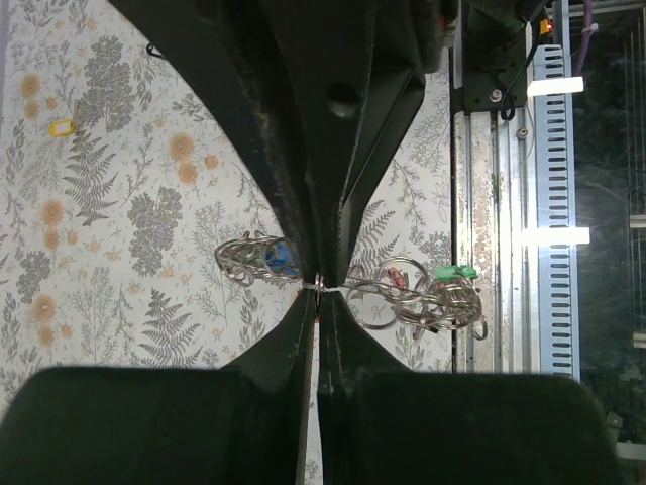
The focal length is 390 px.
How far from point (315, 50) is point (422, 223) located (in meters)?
0.417

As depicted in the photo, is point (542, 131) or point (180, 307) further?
point (180, 307)

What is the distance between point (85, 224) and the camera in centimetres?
58.5

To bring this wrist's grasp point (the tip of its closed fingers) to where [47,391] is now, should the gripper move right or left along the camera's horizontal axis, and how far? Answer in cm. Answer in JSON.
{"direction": "left", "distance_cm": 1.9}

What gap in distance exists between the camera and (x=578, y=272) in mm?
433

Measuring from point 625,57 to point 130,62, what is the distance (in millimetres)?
652

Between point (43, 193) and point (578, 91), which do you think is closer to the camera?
point (578, 91)

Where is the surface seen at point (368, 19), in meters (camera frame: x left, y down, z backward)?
(-0.008, -0.040, -0.068)

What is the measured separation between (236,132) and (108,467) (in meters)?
0.087

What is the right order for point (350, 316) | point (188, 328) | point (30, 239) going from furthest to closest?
point (30, 239) → point (188, 328) → point (350, 316)

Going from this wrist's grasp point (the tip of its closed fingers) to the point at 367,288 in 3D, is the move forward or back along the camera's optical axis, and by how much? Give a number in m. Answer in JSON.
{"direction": "forward", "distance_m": 0.333}

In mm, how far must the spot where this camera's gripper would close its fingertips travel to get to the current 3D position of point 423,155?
378

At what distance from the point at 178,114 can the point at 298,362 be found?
22.29 inches

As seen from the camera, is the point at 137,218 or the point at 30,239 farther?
the point at 30,239

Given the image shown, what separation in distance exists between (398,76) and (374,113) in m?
0.013

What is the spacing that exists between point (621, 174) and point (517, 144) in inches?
4.46

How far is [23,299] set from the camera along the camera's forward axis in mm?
602

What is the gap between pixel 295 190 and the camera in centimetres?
11.3

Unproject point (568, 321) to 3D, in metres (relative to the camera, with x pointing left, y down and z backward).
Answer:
(-0.270, 0.082, -0.431)

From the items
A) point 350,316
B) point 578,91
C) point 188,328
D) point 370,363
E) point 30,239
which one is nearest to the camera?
point 370,363

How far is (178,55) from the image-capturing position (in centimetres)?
8.5

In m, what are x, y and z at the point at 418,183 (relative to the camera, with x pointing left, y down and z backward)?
(-0.113, -0.079, -0.480)

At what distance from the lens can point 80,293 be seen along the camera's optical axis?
57.9 cm

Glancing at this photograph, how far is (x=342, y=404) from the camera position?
44mm

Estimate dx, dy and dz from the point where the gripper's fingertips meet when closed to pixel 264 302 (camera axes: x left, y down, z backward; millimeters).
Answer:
(75, 53, -364)

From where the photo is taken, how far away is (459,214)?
18.36 inches

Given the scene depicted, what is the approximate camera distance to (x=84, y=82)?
60.4cm
